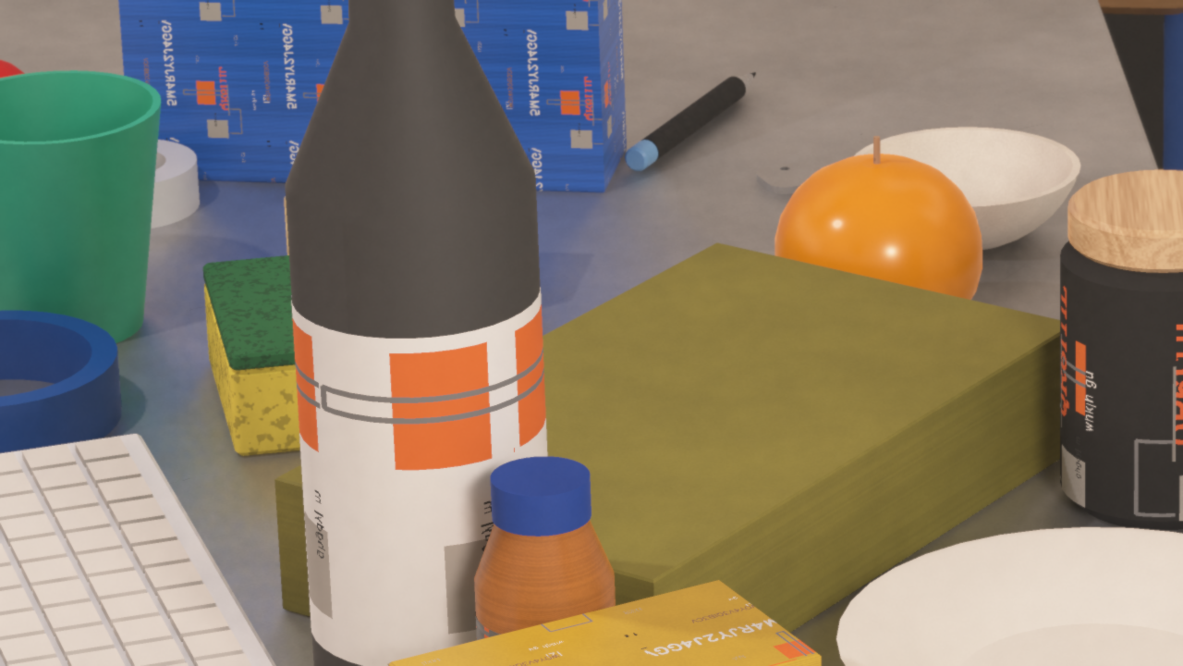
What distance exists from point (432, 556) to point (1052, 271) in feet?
1.59

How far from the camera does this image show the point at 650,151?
210.3cm

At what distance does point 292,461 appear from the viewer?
183.8 centimetres

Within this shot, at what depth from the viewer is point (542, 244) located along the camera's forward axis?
6.661ft

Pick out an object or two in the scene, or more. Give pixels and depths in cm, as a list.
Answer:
- cup (77,195): 191.0 cm

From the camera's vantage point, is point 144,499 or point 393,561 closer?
point 393,561

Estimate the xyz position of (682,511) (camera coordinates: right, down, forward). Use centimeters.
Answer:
(2.9, 5.7, 166.6)

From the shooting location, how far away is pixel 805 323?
181.3 centimetres

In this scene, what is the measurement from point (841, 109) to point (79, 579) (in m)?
0.56

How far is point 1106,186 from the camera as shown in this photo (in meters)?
1.75

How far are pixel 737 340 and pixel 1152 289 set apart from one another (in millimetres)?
159

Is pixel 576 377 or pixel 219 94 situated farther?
pixel 219 94

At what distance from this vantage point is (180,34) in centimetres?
208.8

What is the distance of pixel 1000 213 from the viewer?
6.491ft

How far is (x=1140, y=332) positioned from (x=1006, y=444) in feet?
0.26

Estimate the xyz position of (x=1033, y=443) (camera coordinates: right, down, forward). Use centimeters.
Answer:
(15.4, 3.8, 179.7)

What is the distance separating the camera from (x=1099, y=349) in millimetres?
1735
